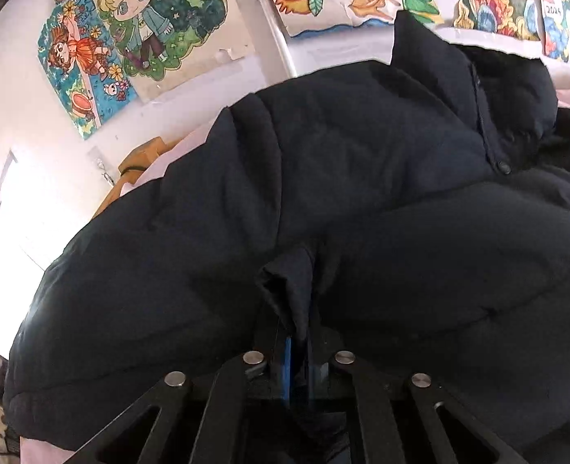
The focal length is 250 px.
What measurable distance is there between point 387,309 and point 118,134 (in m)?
0.657

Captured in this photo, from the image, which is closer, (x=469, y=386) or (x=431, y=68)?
(x=469, y=386)

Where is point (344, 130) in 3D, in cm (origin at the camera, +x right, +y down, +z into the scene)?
(4.4, -7.7, 17.6)

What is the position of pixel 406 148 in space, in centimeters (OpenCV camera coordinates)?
(8.9, -6.2, 16.2)

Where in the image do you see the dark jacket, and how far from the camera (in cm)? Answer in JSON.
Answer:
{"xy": [355, 212], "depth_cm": 15.4}

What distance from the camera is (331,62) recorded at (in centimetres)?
35.1

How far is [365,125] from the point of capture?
173mm

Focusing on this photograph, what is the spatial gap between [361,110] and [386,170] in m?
0.056

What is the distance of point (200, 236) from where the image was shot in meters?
0.161

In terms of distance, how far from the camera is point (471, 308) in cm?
10.5

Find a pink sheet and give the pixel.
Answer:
(44, 454)

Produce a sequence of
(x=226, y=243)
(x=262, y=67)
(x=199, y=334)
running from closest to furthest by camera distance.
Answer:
(x=199, y=334), (x=226, y=243), (x=262, y=67)

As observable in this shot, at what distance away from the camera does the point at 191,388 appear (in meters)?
0.063

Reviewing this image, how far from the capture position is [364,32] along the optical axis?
0.295m

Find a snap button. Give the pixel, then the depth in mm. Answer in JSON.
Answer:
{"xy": [503, 167], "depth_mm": 150}

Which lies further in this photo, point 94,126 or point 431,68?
point 94,126

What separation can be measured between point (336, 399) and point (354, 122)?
7.09 inches

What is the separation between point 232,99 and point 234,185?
1.119 feet

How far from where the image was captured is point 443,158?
0.518 ft

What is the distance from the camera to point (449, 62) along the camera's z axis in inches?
6.38
